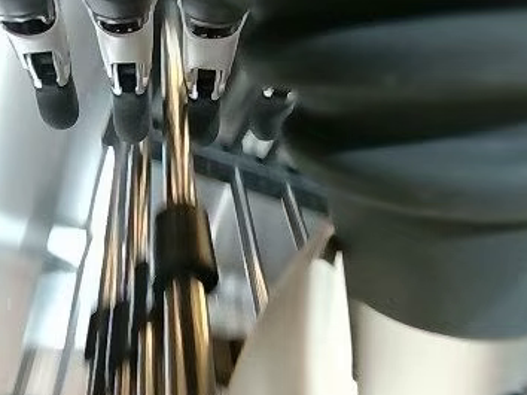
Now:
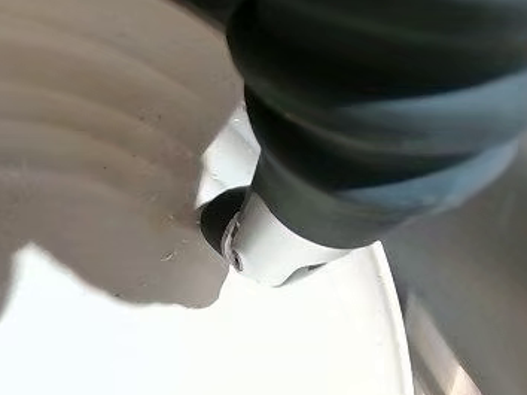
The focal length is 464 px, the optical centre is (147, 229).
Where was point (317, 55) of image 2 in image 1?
on the gripper
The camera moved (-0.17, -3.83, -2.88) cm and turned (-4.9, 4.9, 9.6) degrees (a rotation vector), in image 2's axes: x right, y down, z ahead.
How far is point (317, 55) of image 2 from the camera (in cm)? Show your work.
Match in image 1: it moves with the camera, so can't triangulate
Estimated depth: about 6.0 cm
